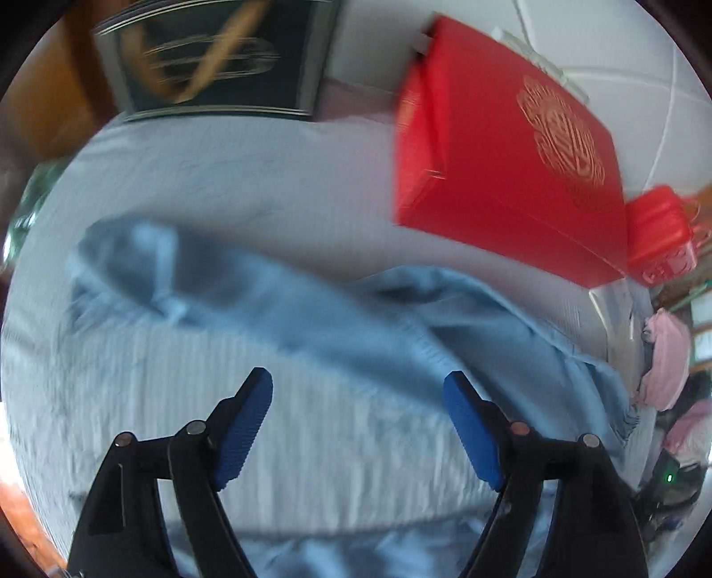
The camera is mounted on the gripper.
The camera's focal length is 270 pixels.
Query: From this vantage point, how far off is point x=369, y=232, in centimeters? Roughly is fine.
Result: approximately 25 centimeters
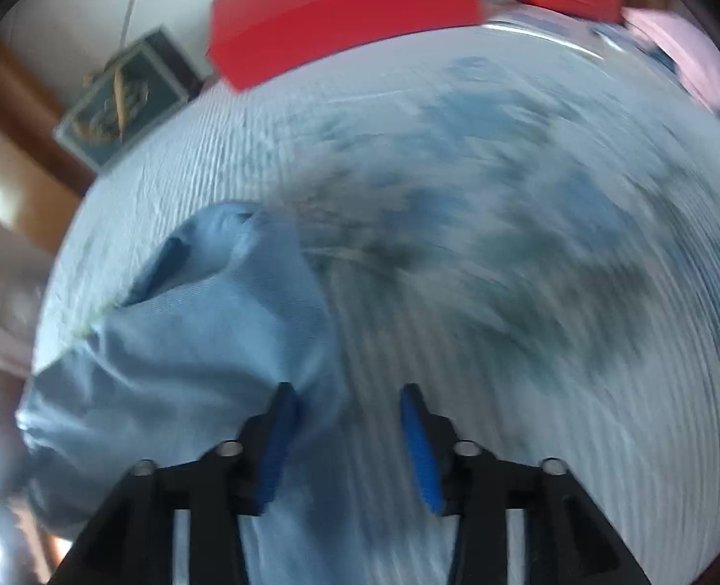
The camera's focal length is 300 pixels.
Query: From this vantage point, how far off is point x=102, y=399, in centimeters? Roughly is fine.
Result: approximately 15 centimeters
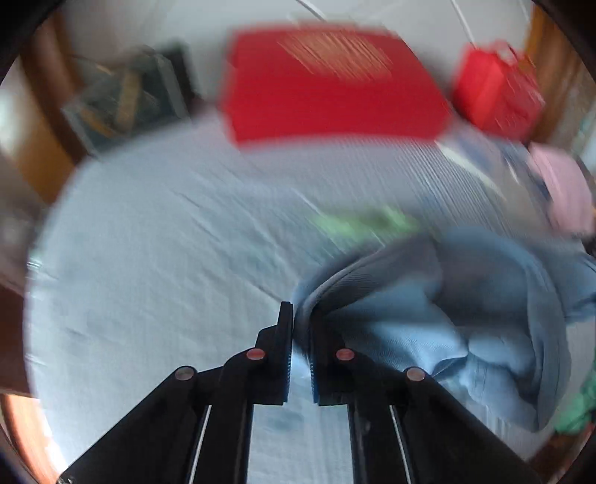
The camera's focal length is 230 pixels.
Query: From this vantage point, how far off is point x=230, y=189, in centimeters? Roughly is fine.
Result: approximately 29 centimeters
